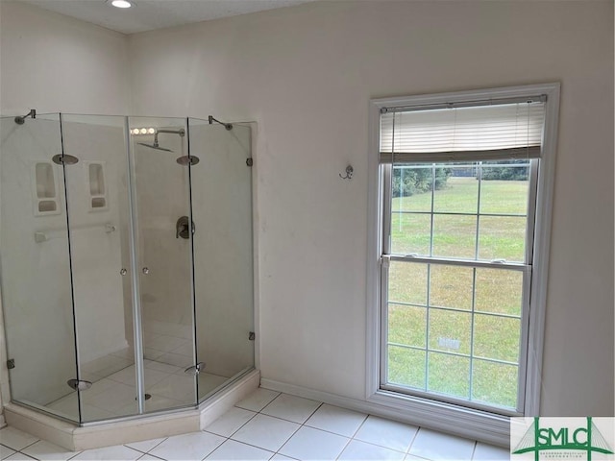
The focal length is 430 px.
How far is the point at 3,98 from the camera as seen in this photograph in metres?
2.40

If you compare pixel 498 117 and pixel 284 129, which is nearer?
pixel 498 117

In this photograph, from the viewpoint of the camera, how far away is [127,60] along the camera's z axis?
3076 mm

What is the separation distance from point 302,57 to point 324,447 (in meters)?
2.18

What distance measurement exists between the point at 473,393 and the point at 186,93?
256cm

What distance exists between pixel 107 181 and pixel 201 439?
1573 millimetres

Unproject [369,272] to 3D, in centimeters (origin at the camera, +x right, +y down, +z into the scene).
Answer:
(36, 24, 250)

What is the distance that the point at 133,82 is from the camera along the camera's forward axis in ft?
10.1

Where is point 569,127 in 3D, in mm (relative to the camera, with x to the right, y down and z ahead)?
(1204, -475, 1993)

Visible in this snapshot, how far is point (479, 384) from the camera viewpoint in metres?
2.40

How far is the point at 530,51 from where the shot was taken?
2.04 m

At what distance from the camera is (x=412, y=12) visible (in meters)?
2.25

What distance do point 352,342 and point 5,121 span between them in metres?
2.34

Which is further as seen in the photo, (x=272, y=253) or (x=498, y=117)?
(x=272, y=253)

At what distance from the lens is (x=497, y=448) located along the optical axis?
7.43 ft

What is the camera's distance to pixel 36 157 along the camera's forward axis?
249 centimetres

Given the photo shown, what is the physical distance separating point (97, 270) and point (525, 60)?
2669mm

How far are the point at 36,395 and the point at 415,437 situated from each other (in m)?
2.20

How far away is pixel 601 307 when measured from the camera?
79.7 inches

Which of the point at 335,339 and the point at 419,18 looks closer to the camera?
the point at 419,18

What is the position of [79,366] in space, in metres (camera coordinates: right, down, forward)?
(-1.33, 0.79, 2.53)
